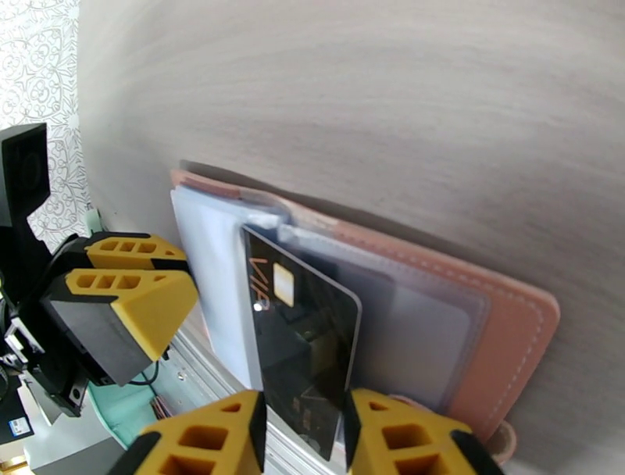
The distance separating the card holder at pixel column 522, row 319 from the fingertips is 6.3 centimetres.
The distance separating the thin credit card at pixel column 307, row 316 from the fingertips is 2.9 centimetres.
